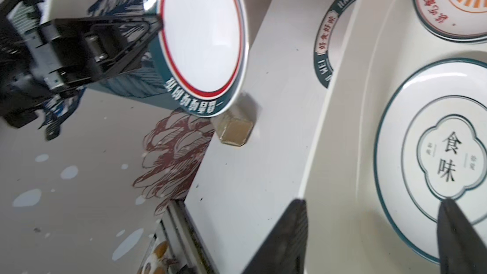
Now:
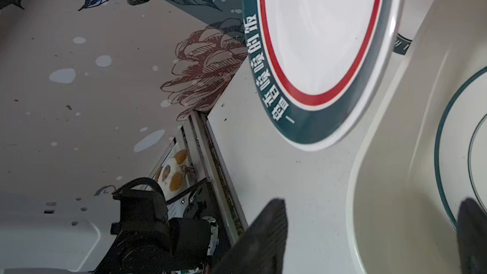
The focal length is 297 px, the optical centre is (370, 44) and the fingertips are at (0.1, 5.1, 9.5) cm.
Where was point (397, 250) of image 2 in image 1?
[349, 268]
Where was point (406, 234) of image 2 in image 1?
[359, 252]
